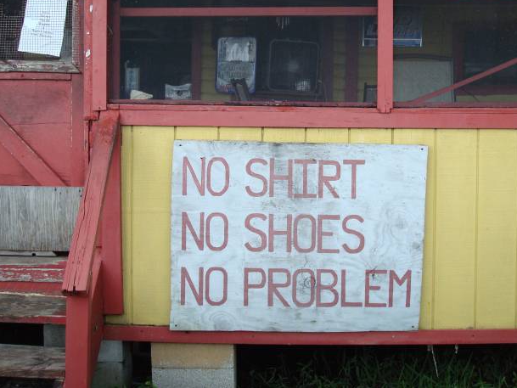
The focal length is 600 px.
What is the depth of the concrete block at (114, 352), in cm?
318.9
